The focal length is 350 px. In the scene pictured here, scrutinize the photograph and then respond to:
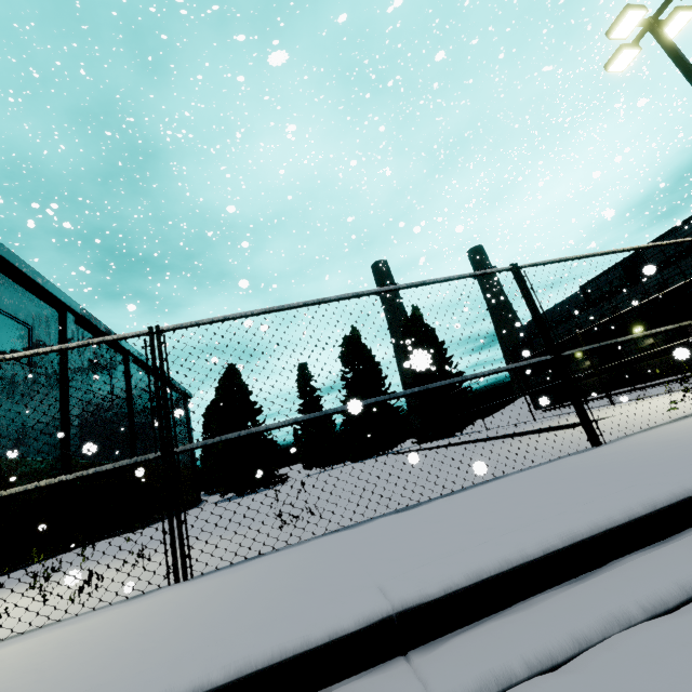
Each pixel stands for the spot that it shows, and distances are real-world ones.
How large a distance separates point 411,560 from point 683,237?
116ft

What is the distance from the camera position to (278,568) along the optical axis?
10.5 ft

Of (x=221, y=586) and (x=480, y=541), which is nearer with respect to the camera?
(x=480, y=541)

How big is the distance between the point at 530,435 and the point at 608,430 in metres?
5.55

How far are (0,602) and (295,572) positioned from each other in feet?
28.0

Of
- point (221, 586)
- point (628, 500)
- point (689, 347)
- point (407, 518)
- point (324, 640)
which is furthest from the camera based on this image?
point (689, 347)

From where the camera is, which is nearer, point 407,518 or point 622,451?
point 407,518

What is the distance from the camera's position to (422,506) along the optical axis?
4.15 m

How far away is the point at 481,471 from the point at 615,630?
2.23 metres

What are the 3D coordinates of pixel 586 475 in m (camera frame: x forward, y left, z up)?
(3.41, -2.37, -1.27)

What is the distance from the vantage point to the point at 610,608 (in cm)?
164

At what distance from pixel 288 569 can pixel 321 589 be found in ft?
2.81

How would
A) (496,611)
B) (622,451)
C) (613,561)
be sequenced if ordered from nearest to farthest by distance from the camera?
1. (496,611)
2. (613,561)
3. (622,451)

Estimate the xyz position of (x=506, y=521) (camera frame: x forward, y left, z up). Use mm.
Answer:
(2705, -1255, -1374)

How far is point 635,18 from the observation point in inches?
368

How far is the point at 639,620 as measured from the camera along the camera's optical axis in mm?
1583

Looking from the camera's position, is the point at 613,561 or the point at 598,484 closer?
the point at 613,561

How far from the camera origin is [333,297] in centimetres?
505

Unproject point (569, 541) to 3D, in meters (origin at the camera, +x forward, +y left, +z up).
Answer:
(2.04, -1.32, -1.15)

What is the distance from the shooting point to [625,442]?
15.2ft

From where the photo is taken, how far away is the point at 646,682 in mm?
1290

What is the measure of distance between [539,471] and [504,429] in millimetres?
12966

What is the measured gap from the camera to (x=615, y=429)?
20.0 ft
